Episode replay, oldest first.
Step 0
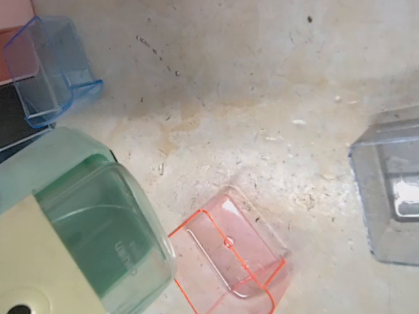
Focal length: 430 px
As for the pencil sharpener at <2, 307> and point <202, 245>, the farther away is point <202, 245>.
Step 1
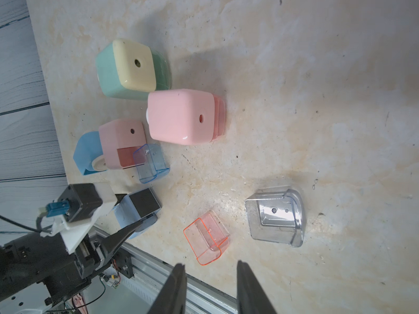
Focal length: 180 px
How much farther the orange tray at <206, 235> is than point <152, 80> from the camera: 1.9 in.
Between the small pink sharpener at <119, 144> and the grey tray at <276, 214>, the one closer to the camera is the grey tray.
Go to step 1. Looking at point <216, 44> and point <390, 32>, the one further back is point <216, 44>.
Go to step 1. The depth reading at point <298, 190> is 8.0 in.
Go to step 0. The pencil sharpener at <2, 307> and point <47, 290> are 0.6 in apart.
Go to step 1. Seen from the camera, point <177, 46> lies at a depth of 10.4 in.
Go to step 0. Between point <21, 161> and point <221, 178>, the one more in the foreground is point <21, 161>.
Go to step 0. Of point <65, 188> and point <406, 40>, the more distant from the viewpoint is point <406, 40>.
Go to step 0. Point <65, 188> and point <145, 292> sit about 1.9 in from each other.
